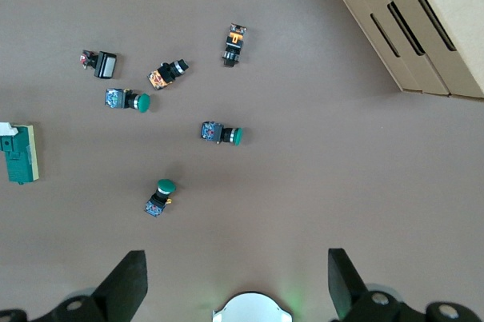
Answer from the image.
**The box at 430,8 - right of the hand or not? (Y/N)**
Y

**How much should the hand move up or down, in its own frame, to line up with the box at 430,8 in mm?**
Looks like 192 mm up.

**Is the box at 430,8 beyond where the jaws end up after a 400 mm advance along their pointing direction? (Y/N)**
N

